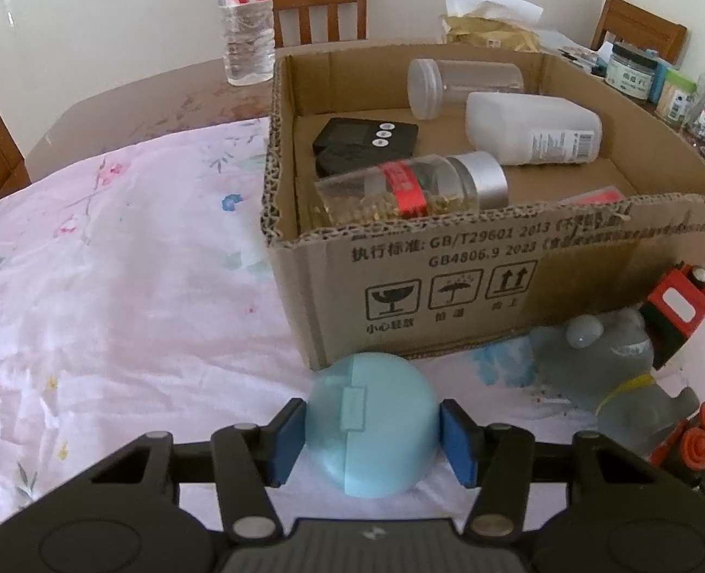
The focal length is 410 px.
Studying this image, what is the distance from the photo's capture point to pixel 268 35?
40.1 cm

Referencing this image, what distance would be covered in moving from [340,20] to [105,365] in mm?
1182

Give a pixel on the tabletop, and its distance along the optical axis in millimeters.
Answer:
[106,299], 205 millimeters

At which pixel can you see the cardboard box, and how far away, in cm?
(514, 283), 15.1 cm

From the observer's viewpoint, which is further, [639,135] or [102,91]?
[102,91]

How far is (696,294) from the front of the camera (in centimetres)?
13.5

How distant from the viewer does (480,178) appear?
180 millimetres

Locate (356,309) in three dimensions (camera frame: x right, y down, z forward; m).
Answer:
(0.001, 0.008, 0.145)

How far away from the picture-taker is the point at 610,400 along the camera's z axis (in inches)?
5.17

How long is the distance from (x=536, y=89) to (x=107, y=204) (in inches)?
15.60

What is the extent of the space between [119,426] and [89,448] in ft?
0.064

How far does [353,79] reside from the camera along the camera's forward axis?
309mm

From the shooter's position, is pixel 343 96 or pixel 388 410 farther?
pixel 343 96

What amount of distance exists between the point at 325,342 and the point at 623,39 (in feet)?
5.033

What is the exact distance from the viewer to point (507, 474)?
7.2 cm

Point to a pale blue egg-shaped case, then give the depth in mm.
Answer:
(372,425), 126 mm

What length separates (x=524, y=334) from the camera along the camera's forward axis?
0.595 feet

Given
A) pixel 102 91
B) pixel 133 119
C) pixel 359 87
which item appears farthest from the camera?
pixel 102 91

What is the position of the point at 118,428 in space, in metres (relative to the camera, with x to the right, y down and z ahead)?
(-0.108, 0.063, 0.155)

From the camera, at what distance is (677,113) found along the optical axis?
0.386 meters
